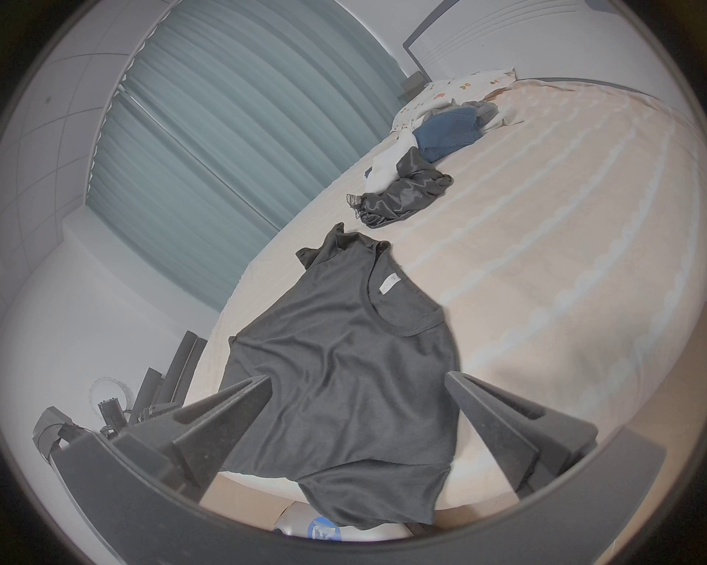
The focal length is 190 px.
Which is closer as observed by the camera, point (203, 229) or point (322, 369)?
point (322, 369)

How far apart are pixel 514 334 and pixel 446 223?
0.191m

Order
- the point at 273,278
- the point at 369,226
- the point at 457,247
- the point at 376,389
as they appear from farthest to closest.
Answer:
1. the point at 273,278
2. the point at 369,226
3. the point at 457,247
4. the point at 376,389

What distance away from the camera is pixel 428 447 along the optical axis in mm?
118

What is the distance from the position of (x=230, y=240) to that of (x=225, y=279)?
575 millimetres

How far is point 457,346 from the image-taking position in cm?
16.1

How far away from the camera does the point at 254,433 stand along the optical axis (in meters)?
0.259

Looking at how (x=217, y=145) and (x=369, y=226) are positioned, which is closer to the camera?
(x=369, y=226)

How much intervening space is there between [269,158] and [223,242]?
0.978m

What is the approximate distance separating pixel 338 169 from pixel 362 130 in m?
0.374

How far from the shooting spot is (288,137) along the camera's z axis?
4.014 ft

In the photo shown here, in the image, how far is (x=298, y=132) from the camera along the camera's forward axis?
121.1 cm

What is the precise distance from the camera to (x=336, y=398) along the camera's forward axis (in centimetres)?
21.0

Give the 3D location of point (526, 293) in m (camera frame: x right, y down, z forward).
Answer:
(0.160, 0.010, 0.138)

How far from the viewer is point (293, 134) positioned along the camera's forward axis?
1.214 meters

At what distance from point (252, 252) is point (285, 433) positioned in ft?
6.334

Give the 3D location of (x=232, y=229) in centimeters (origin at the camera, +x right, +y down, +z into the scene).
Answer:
(-117.2, -51.8, 163.2)

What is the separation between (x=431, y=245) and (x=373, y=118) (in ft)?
5.156

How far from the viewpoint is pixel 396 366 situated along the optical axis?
0.187m

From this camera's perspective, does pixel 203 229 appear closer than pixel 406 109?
No

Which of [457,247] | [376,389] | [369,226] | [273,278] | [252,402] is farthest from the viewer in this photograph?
[273,278]

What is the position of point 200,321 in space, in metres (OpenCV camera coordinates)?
(-1.998, 0.512, 2.071)

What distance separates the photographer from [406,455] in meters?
0.125
